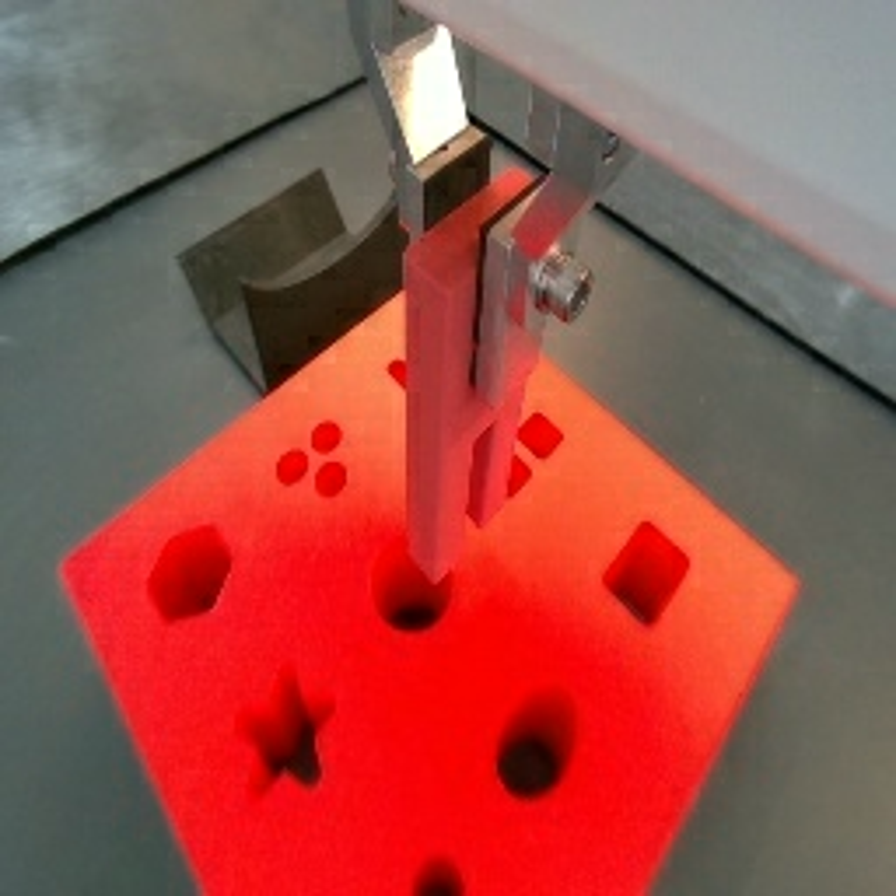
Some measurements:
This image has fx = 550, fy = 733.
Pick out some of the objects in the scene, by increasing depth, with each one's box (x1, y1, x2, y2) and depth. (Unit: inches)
red shape sorter block: [66, 298, 794, 896]; 8.4 in
gray metal bracket: [178, 172, 406, 392]; 15.8 in

